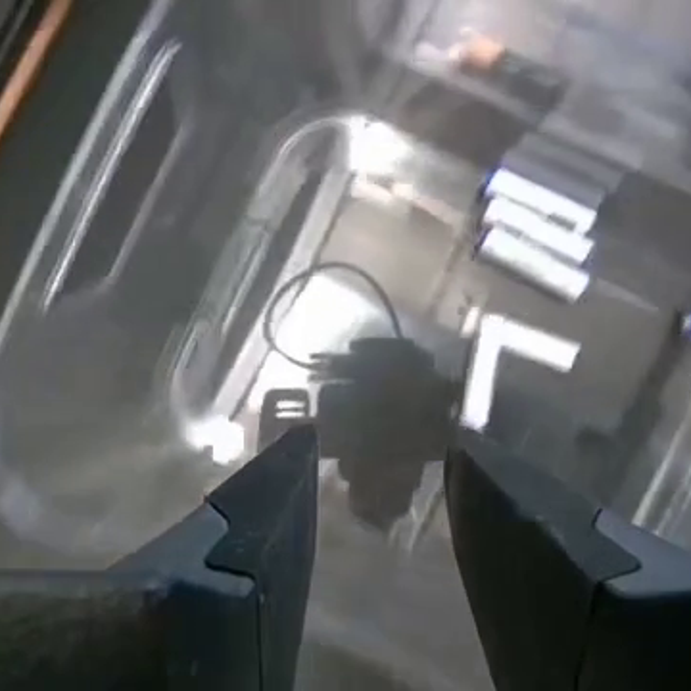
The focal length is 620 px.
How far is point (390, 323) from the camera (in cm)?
23.9
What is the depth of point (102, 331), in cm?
18.8
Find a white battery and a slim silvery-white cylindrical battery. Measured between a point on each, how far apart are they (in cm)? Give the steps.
White battery: at (509, 185), depth: about 22.6 cm
Slim silvery-white cylindrical battery: at (505, 248), depth: about 22.8 cm
Offset across the image: about 2.3 cm
Depth offset = 22.8 - 22.6 = 0.2 cm
Straight-line distance = sqrt(offset across the image^2 + depth offset^2) = sqrt(2.3^2 + 0.2^2) = 2.3 cm
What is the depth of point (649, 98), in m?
0.235
